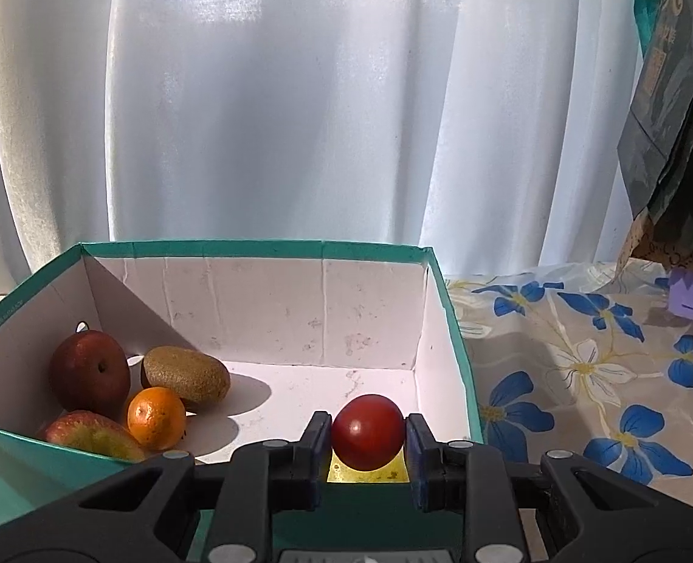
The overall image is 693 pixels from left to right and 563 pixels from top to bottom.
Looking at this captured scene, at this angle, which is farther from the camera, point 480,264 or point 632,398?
point 480,264

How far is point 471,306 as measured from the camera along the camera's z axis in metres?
0.448

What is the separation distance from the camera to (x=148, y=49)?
0.354 metres

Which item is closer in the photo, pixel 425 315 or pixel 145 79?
pixel 425 315

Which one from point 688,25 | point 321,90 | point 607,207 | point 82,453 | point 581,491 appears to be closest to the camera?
point 581,491

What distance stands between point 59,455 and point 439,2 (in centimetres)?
46.6

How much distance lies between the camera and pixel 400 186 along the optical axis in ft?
1.556

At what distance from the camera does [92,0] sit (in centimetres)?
32.6

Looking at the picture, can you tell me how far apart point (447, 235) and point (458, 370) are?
12.38 inches

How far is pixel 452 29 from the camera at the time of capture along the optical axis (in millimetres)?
398

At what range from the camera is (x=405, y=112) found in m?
0.434

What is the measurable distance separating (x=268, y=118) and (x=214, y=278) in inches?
7.16

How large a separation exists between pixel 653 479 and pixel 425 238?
346mm

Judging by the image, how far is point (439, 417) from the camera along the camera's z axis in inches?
9.58

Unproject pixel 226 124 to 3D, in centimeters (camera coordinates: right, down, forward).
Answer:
(-11.7, -15.4, 41.5)

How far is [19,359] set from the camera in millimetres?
250

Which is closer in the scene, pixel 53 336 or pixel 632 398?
pixel 53 336

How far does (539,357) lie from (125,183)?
0.428 meters

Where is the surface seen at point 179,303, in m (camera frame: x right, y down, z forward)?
(-0.133, 0.016, 0.345)

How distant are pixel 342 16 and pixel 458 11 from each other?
11.5 cm

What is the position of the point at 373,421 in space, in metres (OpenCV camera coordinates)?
(0.008, 0.040, 0.126)

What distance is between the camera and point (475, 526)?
6.0cm

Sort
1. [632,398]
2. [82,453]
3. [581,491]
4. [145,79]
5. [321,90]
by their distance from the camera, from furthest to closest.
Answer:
[321,90]
[145,79]
[632,398]
[82,453]
[581,491]
